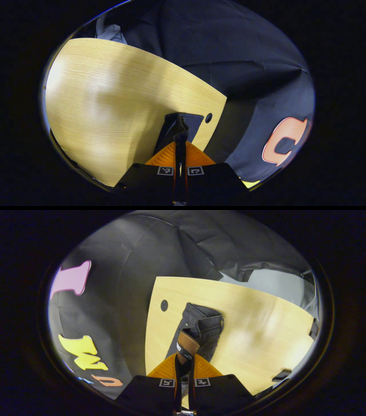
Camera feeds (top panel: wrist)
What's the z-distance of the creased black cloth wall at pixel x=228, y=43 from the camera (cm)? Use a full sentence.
Judging by eye, the creased black cloth wall at pixel x=228, y=43 is 36.7 centimetres from the camera.
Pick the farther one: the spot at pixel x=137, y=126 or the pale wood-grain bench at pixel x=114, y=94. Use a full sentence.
As for the spot at pixel x=137, y=126 and the pale wood-grain bench at pixel x=114, y=94, the farther away is the spot at pixel x=137, y=126.
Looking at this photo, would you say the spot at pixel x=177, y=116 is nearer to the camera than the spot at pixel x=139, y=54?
No
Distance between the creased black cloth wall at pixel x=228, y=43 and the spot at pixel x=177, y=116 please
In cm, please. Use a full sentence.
Measured in 3D, the distance from the creased black cloth wall at pixel x=228, y=43 to the spot at pixel x=177, y=116 is 54.4 centimetres.
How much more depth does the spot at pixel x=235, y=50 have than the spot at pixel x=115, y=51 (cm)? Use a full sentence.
The distance from the camera to the spot at pixel x=235, y=50 minus the distance to the spot at pixel x=115, y=51 comes out to 26.7 centimetres.
